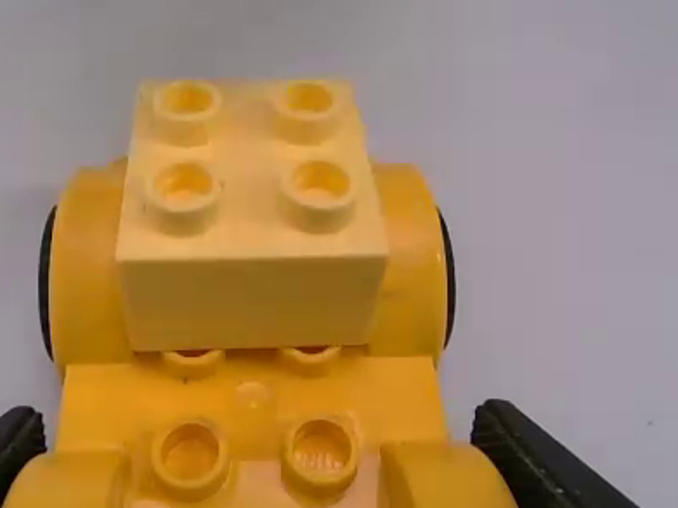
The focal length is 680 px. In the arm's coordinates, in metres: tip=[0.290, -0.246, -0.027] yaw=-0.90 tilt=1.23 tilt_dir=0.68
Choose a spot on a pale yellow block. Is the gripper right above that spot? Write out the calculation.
Pale yellow block: pixel (255, 299)
Spot straight below the gripper: (264, 442)
Error right in the picture ≈ 0.000 m
Error up in the picture ≈ 0.009 m
Picture right, in the arm's axes = (cos(yaw), sin(yaw)) = (cos(-0.90), sin(-0.90)) = (0.622, -0.783)
Picture up, in the arm's axes = (-sin(yaw), cos(yaw)) = (0.783, 0.622)
Move = error right × picture right + error up × picture up = 0.000 × (0.622, -0.783) + 0.009 × (0.783, 0.622) = (0.007, 0.006) m
Target = tip + move = (0.290, -0.246) + (0.007, 0.006) = (0.297, -0.240) m
Distance to move = √(0.007² + 0.006²) = 0.009 m
Lined up (within 0.02 m)? 0.009 < 0.02, so yes
